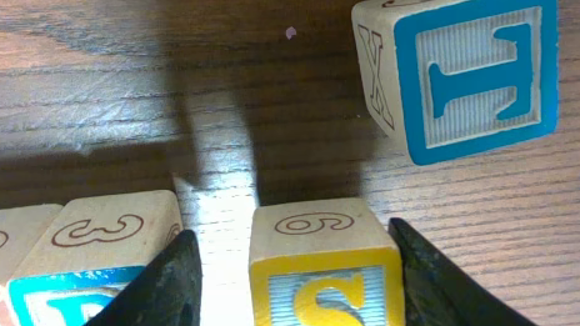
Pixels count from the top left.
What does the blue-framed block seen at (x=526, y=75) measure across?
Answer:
roughly 3.0 centimetres
